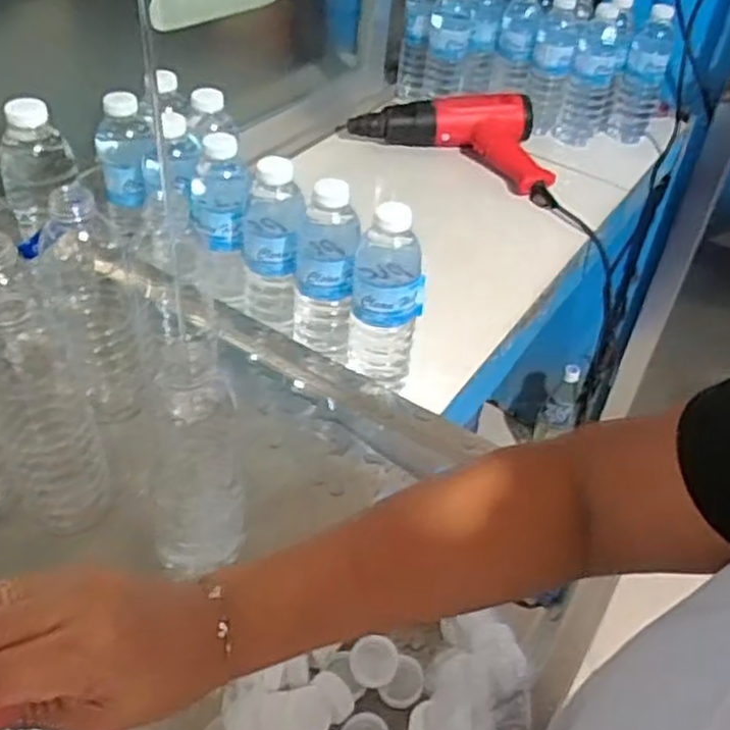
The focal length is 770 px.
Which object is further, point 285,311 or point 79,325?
point 285,311

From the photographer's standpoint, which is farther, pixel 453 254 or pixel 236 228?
pixel 453 254

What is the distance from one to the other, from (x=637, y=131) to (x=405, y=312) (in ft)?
2.395

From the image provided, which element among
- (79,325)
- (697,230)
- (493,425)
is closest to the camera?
(79,325)

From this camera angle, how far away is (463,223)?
104.7cm

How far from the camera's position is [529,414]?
1.805m

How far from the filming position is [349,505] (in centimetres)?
63.4

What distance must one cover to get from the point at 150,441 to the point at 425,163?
625 mm

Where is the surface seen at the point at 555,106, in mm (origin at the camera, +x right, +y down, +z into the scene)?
(290, -394, 1139)

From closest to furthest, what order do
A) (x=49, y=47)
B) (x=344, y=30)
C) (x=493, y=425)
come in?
1. (x=49, y=47)
2. (x=344, y=30)
3. (x=493, y=425)

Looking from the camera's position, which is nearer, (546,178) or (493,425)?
(546,178)

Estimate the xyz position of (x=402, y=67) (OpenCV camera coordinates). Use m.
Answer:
(0.059, -0.471, 1.192)

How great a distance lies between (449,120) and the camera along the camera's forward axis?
1.088 metres

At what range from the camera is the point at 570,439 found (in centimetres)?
41.5

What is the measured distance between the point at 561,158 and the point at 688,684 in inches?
38.57

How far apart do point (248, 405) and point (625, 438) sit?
37.9 centimetres

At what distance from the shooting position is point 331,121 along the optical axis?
3.649ft

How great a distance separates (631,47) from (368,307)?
2.332 ft

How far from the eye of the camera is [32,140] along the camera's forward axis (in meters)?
0.642

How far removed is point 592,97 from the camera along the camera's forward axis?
3.723 feet

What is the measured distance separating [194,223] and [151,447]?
0.691 feet

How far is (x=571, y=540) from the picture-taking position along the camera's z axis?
40.3 centimetres

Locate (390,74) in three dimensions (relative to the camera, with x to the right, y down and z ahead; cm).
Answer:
(4.7, -52.0, 135.0)
